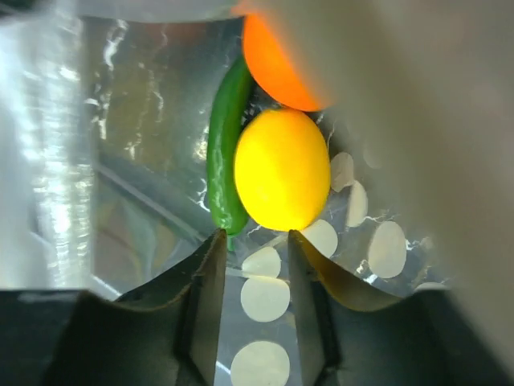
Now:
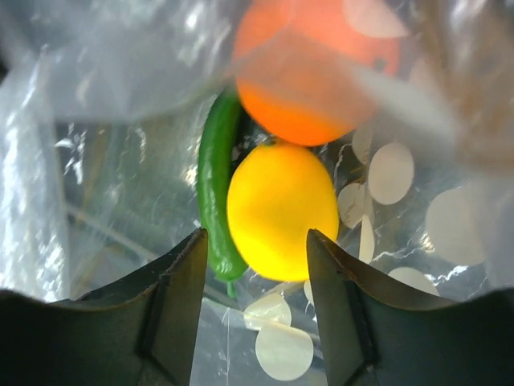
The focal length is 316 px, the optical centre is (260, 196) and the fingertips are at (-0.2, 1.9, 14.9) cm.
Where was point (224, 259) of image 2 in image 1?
[228, 215]
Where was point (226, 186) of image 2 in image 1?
[233, 146]
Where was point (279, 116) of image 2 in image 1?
[282, 85]
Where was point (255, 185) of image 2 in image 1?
[260, 150]
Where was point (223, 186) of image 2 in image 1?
[229, 148]
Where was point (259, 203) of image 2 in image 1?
[262, 167]
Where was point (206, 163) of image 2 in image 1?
[217, 129]
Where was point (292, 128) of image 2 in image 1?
[293, 95]
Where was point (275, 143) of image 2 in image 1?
[276, 110]
